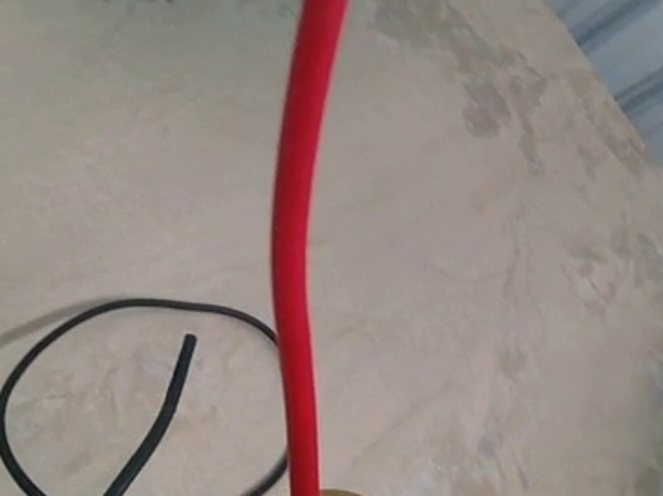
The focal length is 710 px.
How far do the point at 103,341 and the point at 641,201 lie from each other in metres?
0.459

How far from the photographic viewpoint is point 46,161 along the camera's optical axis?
0.865 ft

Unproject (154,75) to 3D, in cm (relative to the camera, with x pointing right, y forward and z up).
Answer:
(-7.8, 31.3, 7.6)

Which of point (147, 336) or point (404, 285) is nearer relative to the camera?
point (147, 336)

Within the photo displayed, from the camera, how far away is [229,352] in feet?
0.916

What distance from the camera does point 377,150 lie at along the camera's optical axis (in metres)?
0.389

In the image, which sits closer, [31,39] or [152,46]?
[31,39]

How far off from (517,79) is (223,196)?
11.65 inches

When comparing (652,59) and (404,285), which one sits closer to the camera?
(404,285)

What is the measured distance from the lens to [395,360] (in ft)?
1.091

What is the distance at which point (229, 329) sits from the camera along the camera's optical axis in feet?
0.931

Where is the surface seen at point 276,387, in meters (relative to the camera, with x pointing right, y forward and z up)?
(-0.022, 0.286, -0.056)

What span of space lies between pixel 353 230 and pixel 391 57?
0.137 meters

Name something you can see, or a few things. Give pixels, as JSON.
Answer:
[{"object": "red cable", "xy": [293, 197]}, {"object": "black cable", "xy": [137, 453]}]

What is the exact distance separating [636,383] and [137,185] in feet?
1.105

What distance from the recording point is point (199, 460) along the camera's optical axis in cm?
25.3

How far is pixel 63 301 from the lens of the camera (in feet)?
0.805

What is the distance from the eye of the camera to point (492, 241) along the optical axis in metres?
0.420
